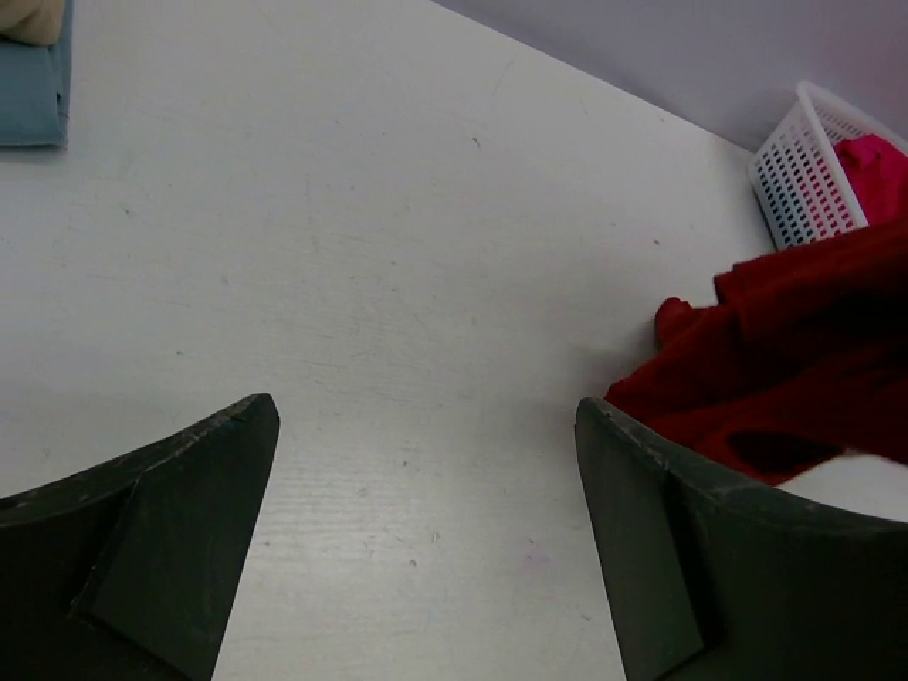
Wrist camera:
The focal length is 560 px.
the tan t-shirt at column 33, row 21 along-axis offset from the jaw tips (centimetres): 23.4
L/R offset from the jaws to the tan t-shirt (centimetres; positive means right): -21.3
